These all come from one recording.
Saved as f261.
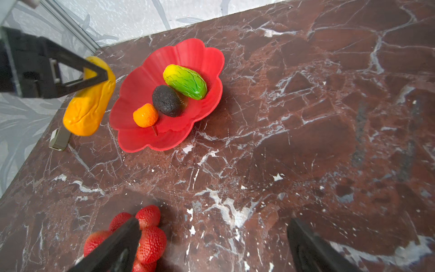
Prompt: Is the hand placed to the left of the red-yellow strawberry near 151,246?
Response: no

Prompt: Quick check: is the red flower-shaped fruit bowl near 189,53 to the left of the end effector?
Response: yes

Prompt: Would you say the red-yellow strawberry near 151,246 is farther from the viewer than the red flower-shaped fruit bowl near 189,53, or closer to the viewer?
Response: closer

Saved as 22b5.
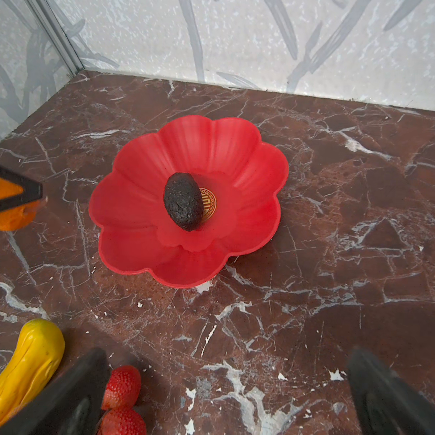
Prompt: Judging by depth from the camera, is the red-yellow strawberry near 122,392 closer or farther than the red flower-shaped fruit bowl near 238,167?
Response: closer

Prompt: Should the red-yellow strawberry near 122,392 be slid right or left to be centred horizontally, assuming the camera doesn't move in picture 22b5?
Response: right

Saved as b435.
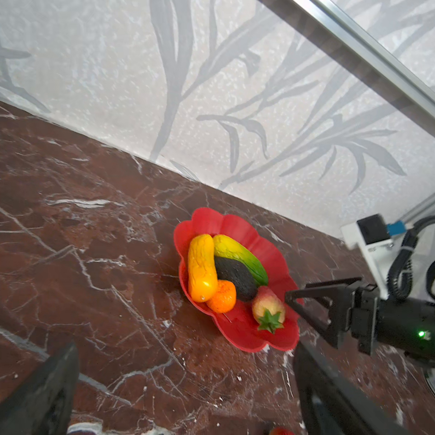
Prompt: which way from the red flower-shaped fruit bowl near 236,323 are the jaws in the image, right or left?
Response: left

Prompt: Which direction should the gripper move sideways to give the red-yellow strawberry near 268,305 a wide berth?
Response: left

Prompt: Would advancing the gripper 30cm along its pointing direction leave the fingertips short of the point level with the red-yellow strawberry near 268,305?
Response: no

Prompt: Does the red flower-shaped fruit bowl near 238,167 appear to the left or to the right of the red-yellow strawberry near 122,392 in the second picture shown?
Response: right

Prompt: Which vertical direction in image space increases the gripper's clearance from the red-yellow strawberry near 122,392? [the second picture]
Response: up

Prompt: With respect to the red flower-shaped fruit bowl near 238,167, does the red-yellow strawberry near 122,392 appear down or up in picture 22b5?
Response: down

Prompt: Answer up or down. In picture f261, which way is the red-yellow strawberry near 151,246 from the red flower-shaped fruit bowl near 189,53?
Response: down

